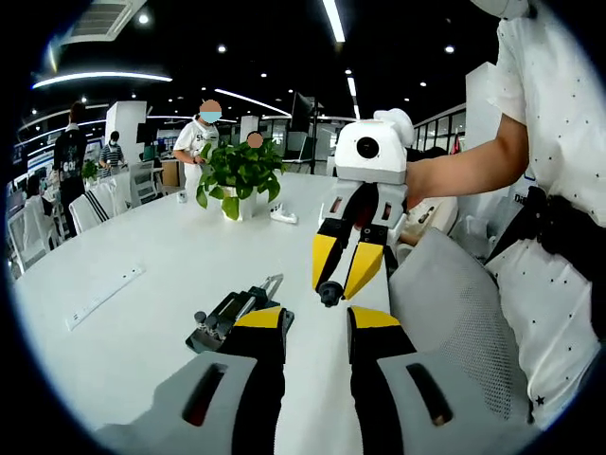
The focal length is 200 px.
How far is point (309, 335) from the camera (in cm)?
28.2
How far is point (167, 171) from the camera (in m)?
3.11
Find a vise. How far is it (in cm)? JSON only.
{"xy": [231, 317], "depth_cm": 24.8}
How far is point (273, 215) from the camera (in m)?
0.69
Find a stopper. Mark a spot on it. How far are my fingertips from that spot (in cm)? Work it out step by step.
Where the fingertips would meet: pixel (316, 314), depth ≈ 11.6 cm
Stopper: pixel (330, 295), depth ≈ 13.9 cm
Forward = object depth − fingertip depth = 13.9 − 11.6 = 2.3 cm
Right of the fingertips ≈ 1.1 cm
Down from the fingertips ≈ -0.4 cm
Distance = √(forward² + right² + down²) = √(2.3² + 1.1² + (-0.4)²) = 2.6 cm
